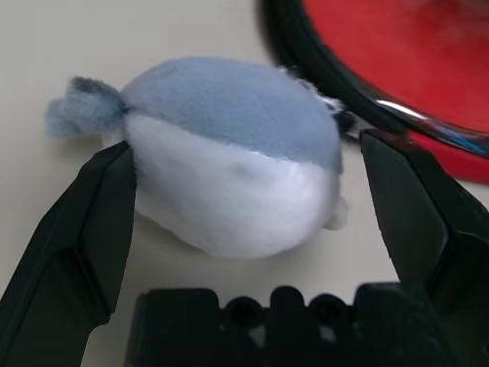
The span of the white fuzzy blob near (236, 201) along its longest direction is 6 centimetres.
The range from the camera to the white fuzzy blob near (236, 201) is 11 centimetres.
